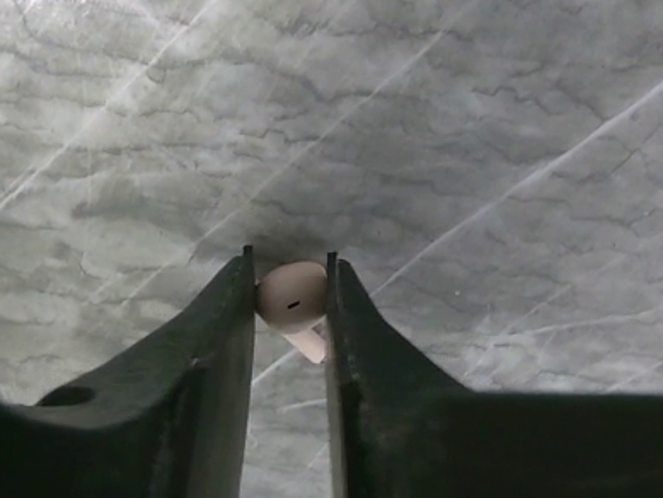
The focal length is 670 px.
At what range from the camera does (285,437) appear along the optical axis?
0.192 metres

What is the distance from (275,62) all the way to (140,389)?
72mm

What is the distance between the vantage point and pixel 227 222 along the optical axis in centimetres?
14.8

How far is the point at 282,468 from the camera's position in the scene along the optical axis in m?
0.200

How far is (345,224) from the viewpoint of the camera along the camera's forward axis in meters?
0.151

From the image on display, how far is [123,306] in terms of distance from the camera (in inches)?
6.29

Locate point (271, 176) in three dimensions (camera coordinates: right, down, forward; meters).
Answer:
(-0.013, -0.016, 0.142)

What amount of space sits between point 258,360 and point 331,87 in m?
0.076

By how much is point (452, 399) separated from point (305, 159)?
0.359ft

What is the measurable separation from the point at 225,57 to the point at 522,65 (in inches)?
2.31

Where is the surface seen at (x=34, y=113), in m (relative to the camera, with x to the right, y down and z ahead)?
(-0.059, -0.027, 0.129)

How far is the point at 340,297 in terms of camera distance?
118mm

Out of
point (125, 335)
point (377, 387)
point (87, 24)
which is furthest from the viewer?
point (125, 335)

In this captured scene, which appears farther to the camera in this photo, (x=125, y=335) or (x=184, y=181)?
(x=125, y=335)

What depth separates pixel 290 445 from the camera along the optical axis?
194 millimetres

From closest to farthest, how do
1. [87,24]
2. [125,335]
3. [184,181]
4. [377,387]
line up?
[377,387] < [87,24] < [184,181] < [125,335]

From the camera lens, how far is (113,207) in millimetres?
143

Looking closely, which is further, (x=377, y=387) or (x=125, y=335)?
(x=125, y=335)

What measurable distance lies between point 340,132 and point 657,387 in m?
0.122

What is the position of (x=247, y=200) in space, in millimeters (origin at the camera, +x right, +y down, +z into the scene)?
(-18, -11, 145)

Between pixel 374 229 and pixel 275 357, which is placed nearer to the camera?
pixel 374 229

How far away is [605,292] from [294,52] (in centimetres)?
10.0

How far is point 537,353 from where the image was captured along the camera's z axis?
0.181m
